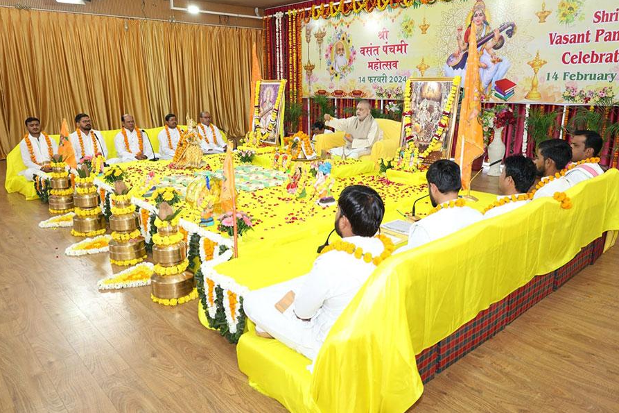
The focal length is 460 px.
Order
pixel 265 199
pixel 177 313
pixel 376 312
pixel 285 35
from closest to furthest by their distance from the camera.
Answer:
pixel 376 312 < pixel 177 313 < pixel 265 199 < pixel 285 35

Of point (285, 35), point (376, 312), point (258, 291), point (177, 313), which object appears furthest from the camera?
point (285, 35)

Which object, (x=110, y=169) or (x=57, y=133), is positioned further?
(x=57, y=133)

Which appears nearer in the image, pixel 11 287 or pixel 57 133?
pixel 11 287

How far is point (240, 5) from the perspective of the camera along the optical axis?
38.0ft

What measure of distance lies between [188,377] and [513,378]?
5.92 ft

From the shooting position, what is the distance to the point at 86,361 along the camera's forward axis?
273 centimetres

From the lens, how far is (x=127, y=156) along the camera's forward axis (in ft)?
22.6

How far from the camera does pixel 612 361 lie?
268 centimetres

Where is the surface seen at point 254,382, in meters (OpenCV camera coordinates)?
(-0.30, 0.95, 2.47)

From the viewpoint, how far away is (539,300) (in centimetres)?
337

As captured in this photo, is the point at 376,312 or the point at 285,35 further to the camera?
the point at 285,35

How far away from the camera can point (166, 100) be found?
1086 cm

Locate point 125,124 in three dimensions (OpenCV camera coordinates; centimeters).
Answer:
(-279, -124, 693)

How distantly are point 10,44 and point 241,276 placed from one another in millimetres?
8631

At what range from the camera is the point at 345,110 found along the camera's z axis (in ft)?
32.7

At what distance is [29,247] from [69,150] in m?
1.56

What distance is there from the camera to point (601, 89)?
6.47 meters

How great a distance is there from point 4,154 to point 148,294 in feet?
24.2

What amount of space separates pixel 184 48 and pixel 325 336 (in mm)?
10268

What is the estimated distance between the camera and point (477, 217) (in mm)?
2739

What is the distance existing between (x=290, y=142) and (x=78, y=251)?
2.94 meters

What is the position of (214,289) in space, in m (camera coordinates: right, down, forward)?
(-0.61, 0.53, 2.93)
